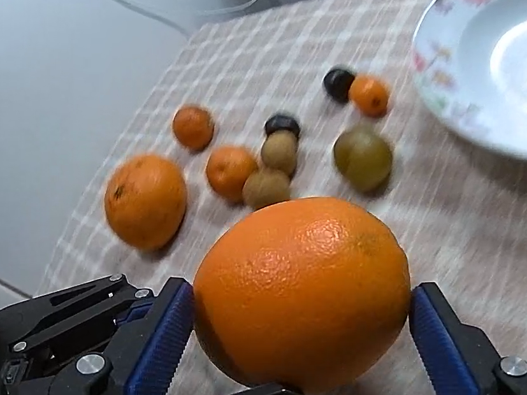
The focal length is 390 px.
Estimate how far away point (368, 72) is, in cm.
27.2
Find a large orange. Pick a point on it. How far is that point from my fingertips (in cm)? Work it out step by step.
Where the fingertips would meet: pixel (301, 294), depth: about 12.9 cm
Large orange: pixel (303, 288), depth: about 10.2 cm
Forward = object depth - fingertip depth = 10.2 - 12.9 = -2.7 cm
Right of the fingertips: about 0.0 cm
Down from the fingertips: about -0.9 cm
Total distance = sqrt(forward^2 + right^2 + down^2) = sqrt((-2.7)^2 + 0.0^2 + (-0.9)^2) = 2.8 cm
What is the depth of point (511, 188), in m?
0.17
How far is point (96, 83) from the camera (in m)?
0.46
